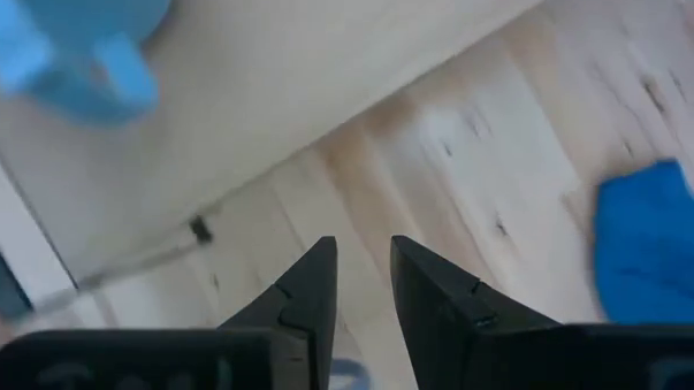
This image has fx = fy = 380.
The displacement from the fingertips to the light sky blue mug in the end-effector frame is 0.086 meters left, 0.060 meters up and 0.016 meters forward.
